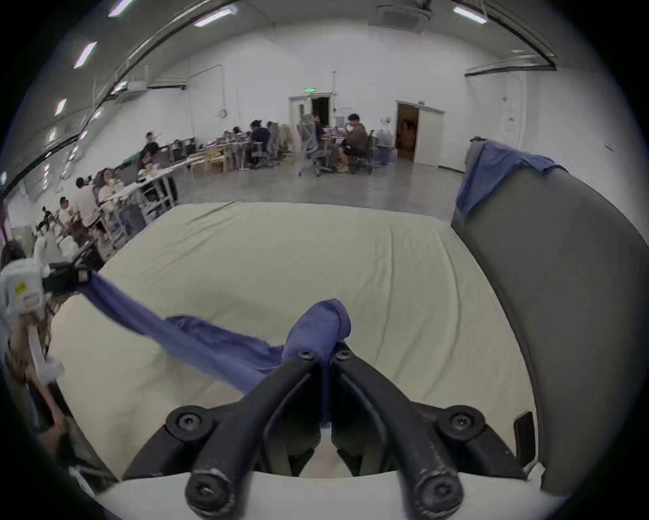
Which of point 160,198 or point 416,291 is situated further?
point 160,198

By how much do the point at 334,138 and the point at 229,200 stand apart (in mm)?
2381

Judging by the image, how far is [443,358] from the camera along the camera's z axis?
0.382 m

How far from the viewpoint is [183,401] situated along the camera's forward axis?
0.931ft

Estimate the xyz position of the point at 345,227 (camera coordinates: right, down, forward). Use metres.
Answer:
(0.101, -0.153, 0.885)

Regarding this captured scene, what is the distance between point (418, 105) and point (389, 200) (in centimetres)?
498.6

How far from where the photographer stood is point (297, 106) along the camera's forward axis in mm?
5108

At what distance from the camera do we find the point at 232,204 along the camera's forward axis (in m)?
1.124

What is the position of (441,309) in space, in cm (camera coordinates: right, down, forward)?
(35.8, 15.0, 50.5)

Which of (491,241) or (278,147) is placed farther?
(278,147)

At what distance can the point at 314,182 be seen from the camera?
10.456ft

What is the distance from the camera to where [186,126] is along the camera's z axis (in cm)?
551.5

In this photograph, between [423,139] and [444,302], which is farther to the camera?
[423,139]

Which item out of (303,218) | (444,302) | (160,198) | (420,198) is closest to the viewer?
(444,302)

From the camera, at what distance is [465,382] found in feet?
1.055

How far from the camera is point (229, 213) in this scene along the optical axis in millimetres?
1015

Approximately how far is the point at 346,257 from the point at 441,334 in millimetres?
418

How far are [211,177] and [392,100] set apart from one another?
589.8 cm

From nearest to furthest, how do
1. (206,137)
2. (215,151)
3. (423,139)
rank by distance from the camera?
(215,151) < (423,139) < (206,137)

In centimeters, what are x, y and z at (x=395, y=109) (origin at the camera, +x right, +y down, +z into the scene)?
(231.3, -485.4, 468.1)

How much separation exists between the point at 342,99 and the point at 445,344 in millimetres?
6957

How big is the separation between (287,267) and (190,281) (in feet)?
1.210

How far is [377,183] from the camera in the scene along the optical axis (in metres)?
3.286
